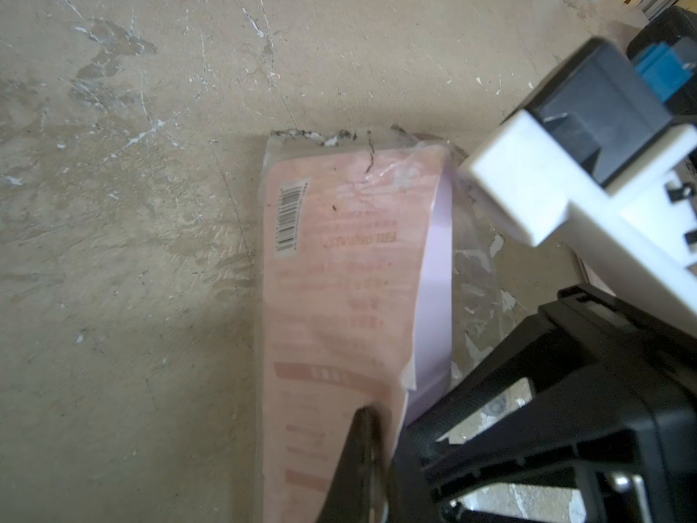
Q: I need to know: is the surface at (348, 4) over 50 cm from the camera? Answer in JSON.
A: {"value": false}
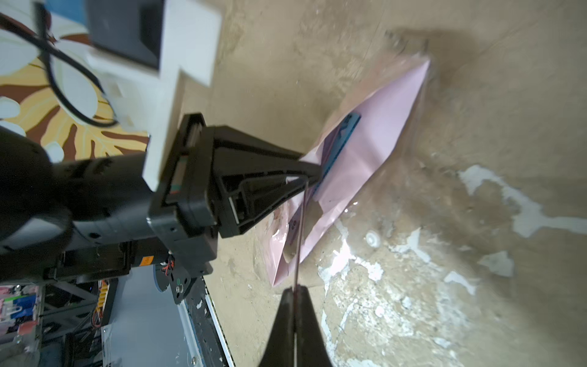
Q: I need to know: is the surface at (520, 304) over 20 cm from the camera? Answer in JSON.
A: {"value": false}
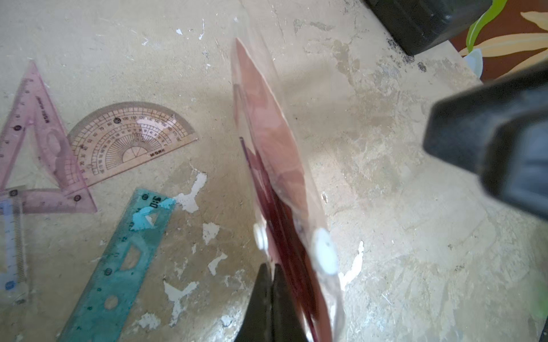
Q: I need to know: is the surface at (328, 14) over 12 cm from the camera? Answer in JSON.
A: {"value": true}
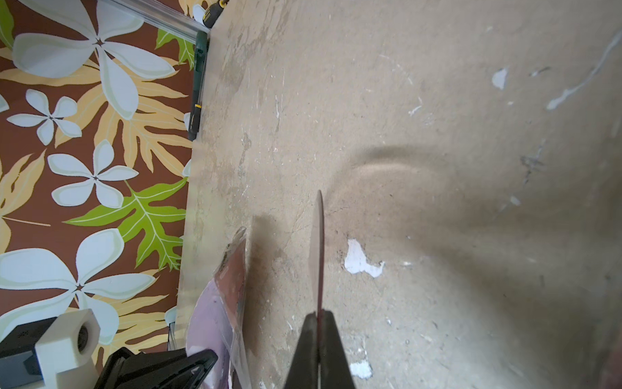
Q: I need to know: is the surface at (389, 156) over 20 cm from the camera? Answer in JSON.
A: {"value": false}
